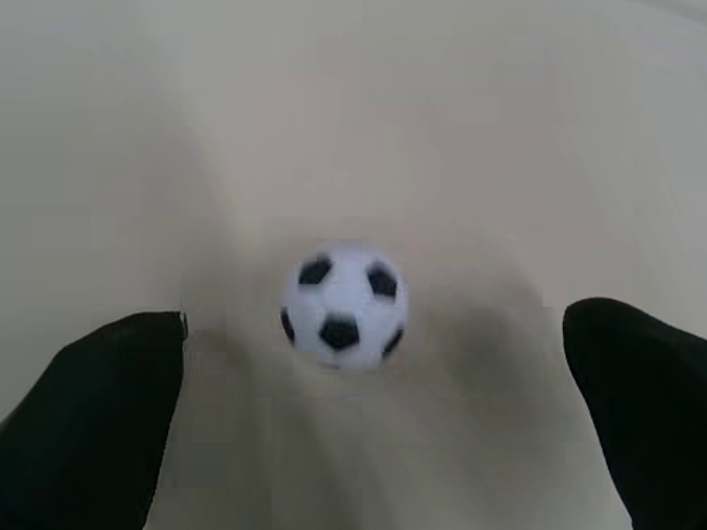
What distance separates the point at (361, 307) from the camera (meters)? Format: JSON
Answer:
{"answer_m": 0.085}
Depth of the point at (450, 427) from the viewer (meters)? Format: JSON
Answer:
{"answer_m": 0.102}
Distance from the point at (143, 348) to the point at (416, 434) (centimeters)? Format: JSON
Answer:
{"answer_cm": 5.1}
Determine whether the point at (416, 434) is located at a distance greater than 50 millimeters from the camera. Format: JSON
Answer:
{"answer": true}
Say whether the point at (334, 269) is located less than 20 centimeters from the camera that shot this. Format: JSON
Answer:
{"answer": true}
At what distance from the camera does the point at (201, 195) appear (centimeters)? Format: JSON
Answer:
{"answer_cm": 11.1}
